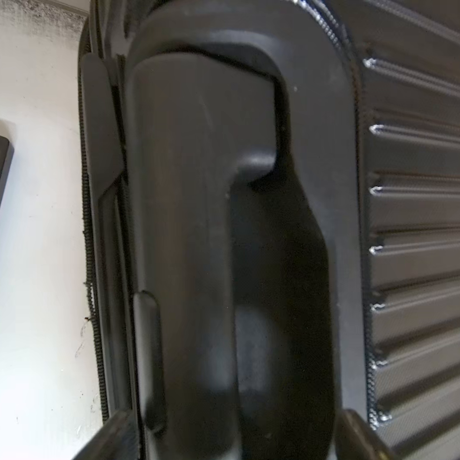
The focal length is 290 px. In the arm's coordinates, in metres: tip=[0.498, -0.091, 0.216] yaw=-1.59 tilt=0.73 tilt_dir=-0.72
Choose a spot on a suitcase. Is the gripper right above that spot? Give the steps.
Suitcase: at (352, 221)
Spot straight below the gripper: (128, 333)
Gap right in the image ≈ 0.035 m
Gap up in the image ≈ 0.062 m
Image right, in the arm's axes = (cos(yaw), sin(yaw)) = (cos(-1.59), sin(-1.59)) = (-0.019, -1.000)
Image up, in the arm's axes = (-sin(yaw), cos(yaw)) = (1.000, -0.019)
Move = gap right × image right + gap up × image up = 0.035 × (-0.019, -1.000) + 0.062 × (1.000, -0.019) = (0.061, -0.036) m
Target = tip + move = (0.498, -0.091) + (0.061, -0.036) = (0.559, -0.127) m
Length of the move = √(0.061² + (-0.036)²) = 0.071 m
Lined up (within 0.02 m)? 0.071 ≥ 0.02, so no
